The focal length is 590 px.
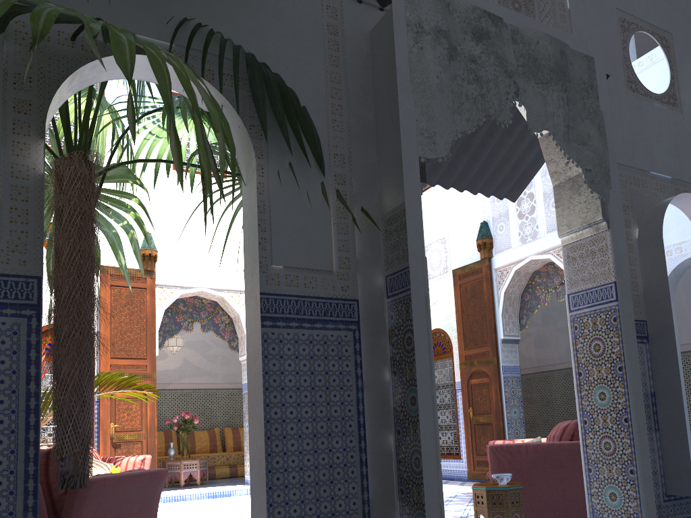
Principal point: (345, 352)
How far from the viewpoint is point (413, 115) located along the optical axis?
7.36 feet

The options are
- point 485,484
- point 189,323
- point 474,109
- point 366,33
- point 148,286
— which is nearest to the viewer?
point 474,109

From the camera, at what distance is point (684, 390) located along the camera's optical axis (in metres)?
4.91

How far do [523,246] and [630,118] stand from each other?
2872 millimetres

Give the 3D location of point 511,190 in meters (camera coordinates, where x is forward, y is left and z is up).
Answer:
(3.84, -1.08, 1.05)

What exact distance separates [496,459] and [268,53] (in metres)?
2.72

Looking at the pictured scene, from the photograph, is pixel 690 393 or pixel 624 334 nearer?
pixel 624 334

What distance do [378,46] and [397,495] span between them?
1866 mm

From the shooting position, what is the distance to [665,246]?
16.1 ft

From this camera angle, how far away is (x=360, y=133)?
248 cm

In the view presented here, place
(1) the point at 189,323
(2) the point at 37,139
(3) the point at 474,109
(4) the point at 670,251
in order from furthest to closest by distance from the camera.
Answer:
(1) the point at 189,323
(4) the point at 670,251
(3) the point at 474,109
(2) the point at 37,139

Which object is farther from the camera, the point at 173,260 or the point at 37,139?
the point at 173,260

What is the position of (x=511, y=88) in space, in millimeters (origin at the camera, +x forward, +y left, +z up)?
(2533, -713, 1133)

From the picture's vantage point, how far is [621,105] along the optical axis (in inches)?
133

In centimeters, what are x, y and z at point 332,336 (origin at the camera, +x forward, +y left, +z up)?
(226, 5, 6)

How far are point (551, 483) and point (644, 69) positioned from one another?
377 cm

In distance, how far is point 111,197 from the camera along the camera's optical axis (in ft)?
9.97

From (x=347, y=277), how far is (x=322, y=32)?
1.04 meters

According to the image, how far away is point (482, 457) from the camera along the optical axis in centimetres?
665

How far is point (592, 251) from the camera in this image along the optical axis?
2.83 metres

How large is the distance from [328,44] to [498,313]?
4596 millimetres

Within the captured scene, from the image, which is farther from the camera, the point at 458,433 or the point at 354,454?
the point at 458,433

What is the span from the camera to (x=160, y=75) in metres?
1.51
